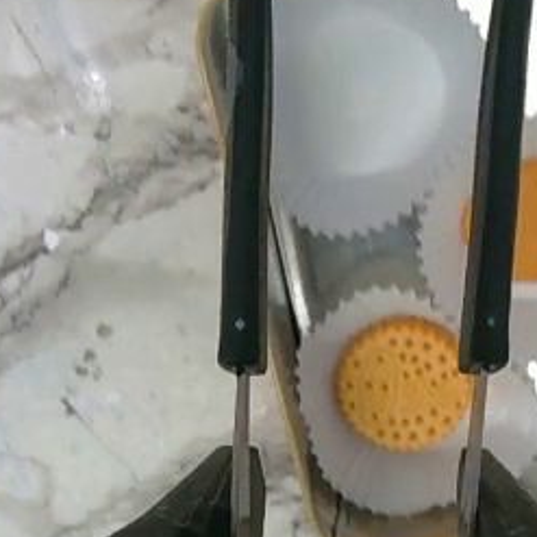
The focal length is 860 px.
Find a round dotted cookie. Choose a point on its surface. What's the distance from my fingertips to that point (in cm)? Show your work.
Where the fingertips would meet: at (362, 468), depth ≈ 14.9 cm
Round dotted cookie: at (401, 388), depth ≈ 30.1 cm
Forward = object depth - fingertip depth = 30.1 - 14.9 = 15.2 cm
Right of the fingertips ≈ 0.8 cm
Down from the fingertips ≈ -0.8 cm
Distance = sqrt(forward^2 + right^2 + down^2) = sqrt(15.2^2 + 0.8^2 + (-0.8)^2) = 15.2 cm
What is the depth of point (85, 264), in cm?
30.4
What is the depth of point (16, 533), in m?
0.345
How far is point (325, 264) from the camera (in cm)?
30.0
